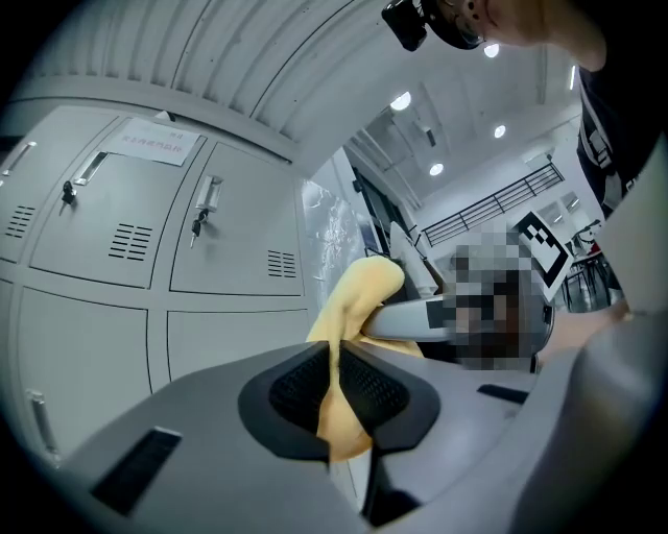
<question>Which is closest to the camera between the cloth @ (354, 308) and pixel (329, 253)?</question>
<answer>It looks like the cloth @ (354, 308) is nearer.</answer>
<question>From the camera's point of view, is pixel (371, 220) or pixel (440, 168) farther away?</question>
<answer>Pixel (440, 168), by depth.</answer>
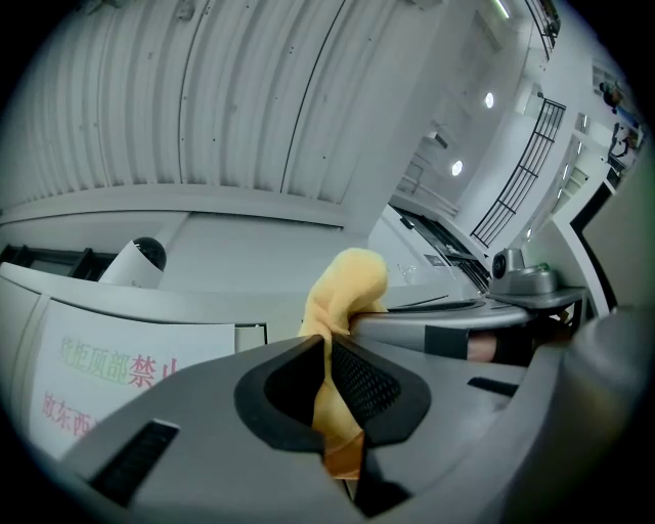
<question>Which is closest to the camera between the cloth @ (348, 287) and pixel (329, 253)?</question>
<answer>It looks like the cloth @ (348, 287) is nearer.</answer>
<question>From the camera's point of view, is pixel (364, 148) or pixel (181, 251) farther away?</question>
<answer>Pixel (364, 148), by depth.</answer>
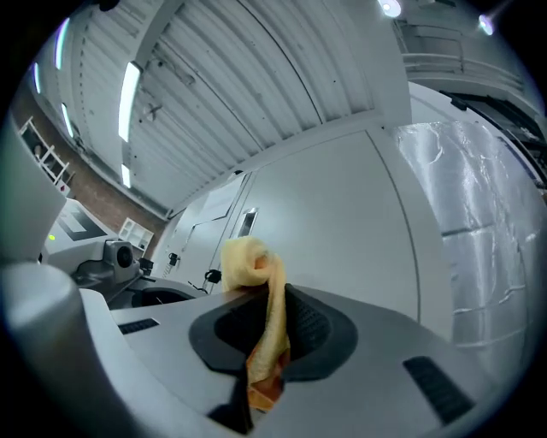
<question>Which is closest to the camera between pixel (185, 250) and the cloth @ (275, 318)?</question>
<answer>It looks like the cloth @ (275, 318) is nearer.</answer>
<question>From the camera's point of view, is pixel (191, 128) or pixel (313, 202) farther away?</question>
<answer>Pixel (191, 128), by depth.</answer>
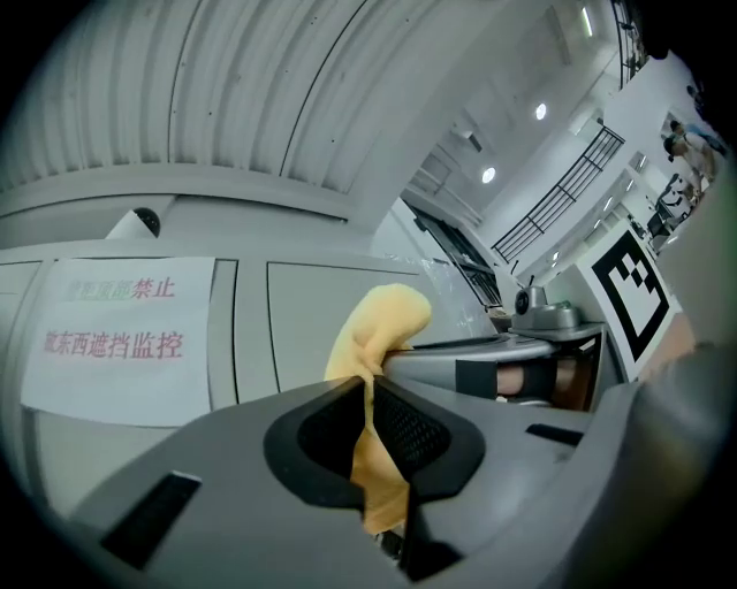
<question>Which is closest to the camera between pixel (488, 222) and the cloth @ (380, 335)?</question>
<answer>It looks like the cloth @ (380, 335) is nearer.</answer>
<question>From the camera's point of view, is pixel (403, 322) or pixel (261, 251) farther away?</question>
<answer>Pixel (261, 251), by depth.</answer>
